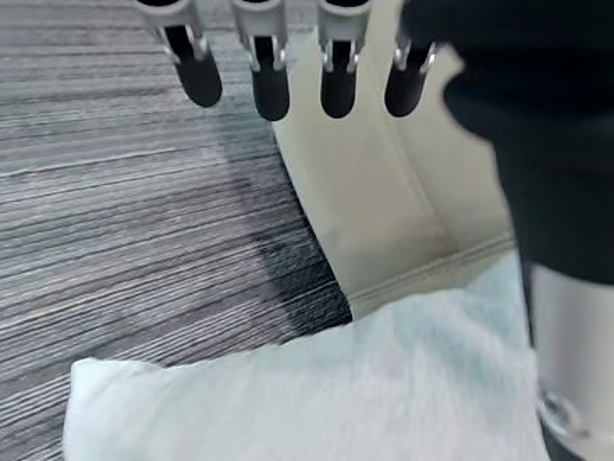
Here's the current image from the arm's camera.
**Work out how far the point at 284,50 is from the camera's viewpoint.**
0.167 metres

**The point at 284,50 to the point at 84,387, how far?**
0.287 metres

**What's the depth to the point at 84,387?**
0.321 metres

**Check if the point at 600,305 is closer to camera than the point at 60,432.**
yes

**Identify whichever of the point at 602,116 and the point at 244,334 lies farther from the camera.**
the point at 244,334

